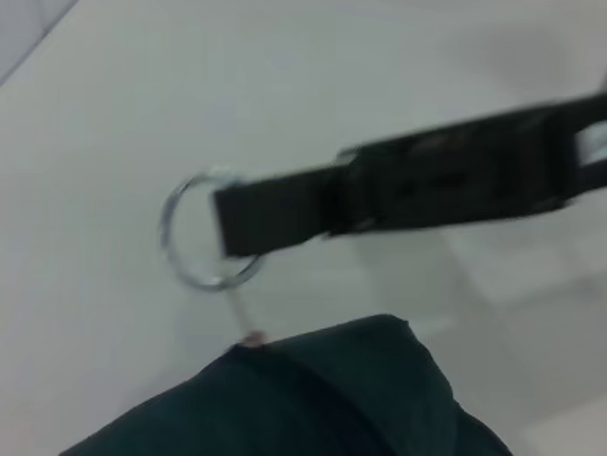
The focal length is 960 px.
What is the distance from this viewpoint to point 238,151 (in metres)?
0.550

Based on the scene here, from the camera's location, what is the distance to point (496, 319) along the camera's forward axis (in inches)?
19.19

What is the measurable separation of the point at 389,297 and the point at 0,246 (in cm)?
20.6

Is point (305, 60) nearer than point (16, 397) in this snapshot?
No

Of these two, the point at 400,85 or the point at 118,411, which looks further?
the point at 400,85

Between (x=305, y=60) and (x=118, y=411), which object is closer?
(x=118, y=411)

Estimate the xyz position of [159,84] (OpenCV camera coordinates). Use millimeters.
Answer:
(-88, -88, 581)

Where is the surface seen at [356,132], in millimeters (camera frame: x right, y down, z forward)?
(31, -56, 563)

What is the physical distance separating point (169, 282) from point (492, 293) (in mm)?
165

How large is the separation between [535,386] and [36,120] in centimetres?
31.4

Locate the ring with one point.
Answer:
(198, 231)

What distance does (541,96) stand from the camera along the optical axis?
0.590 m

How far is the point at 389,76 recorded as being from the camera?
594 millimetres

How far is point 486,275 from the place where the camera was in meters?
0.503

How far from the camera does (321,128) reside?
56.4 cm

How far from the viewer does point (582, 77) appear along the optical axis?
1.980 ft

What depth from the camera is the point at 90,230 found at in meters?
0.509

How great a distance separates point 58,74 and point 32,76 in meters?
0.016
